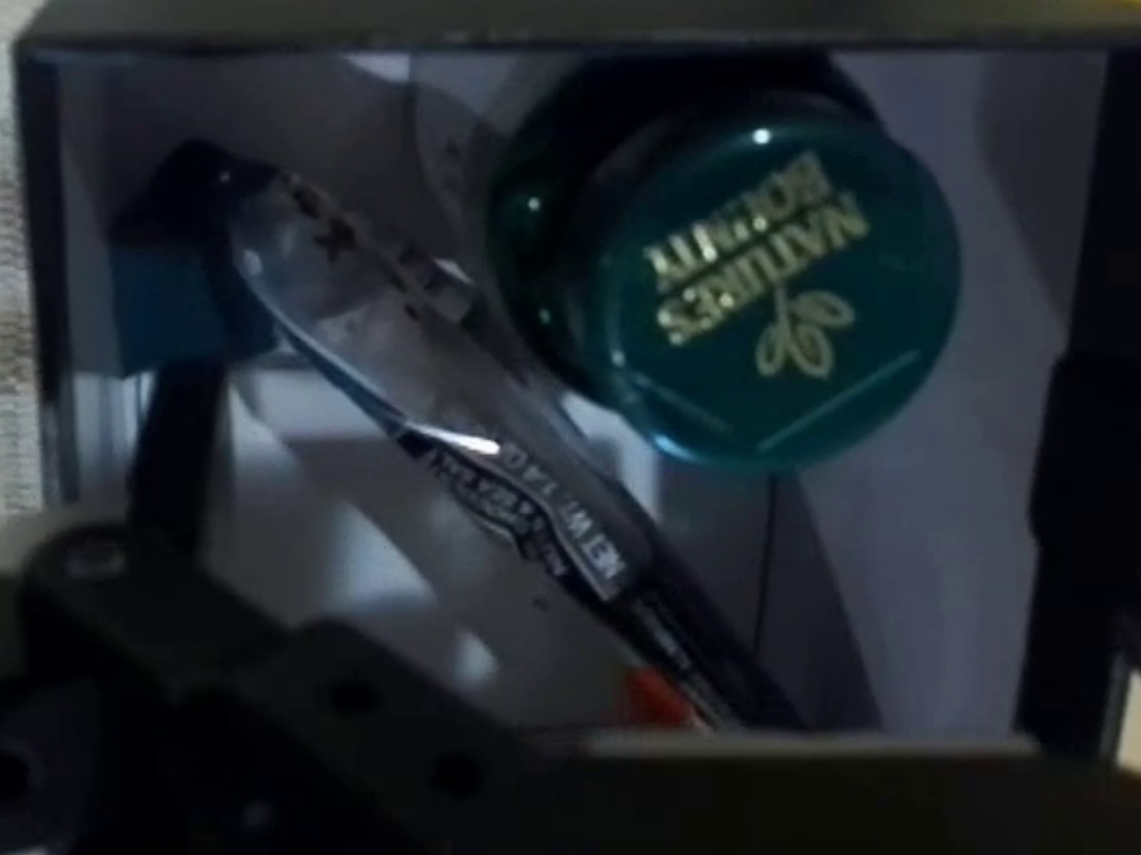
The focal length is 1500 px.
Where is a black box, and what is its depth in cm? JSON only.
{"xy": [1002, 50], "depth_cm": 15.1}
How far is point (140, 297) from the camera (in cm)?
23.6
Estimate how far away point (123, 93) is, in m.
0.238
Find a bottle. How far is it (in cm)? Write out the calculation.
Location: (712, 244)
Edge pixels: (687, 55), (694, 460)
Apparent size = sqrt((694 - 687)**2 + (460 - 55)**2) = 405 px
Real size ~ 4.2 cm
Depth = focal length * real size / apparent size = 1500 * 4.2 / 405 = 15.6 cm
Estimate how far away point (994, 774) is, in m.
0.096
